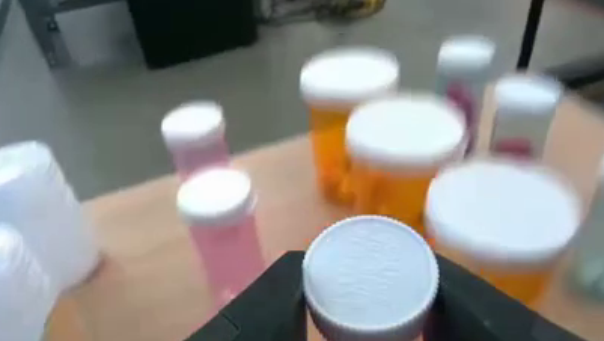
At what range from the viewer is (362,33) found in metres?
2.675

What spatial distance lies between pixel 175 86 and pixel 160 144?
484 mm

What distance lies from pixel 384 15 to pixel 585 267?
9.331ft

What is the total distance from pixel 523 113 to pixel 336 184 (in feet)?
0.316

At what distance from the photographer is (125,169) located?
1.912 meters

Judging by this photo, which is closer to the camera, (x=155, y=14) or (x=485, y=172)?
(x=485, y=172)

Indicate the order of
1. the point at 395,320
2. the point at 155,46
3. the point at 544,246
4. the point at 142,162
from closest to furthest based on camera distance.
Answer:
the point at 395,320 < the point at 544,246 < the point at 142,162 < the point at 155,46

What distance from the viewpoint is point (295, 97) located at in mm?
2210

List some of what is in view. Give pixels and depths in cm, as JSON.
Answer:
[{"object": "white cap", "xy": [371, 282], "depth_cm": 8.9}]

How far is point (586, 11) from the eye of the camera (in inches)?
101.01

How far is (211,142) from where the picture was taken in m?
0.211

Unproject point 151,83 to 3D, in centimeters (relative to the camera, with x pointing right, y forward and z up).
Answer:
(-74.2, 245.2, 42.6)

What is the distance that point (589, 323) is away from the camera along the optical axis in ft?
0.625

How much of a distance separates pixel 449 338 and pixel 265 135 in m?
1.922

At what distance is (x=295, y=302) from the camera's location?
3.24 inches

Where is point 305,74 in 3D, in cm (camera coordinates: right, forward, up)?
(0.2, 23.0, 4.4)

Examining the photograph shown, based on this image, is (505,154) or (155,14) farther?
(155,14)

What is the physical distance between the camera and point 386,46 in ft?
8.292
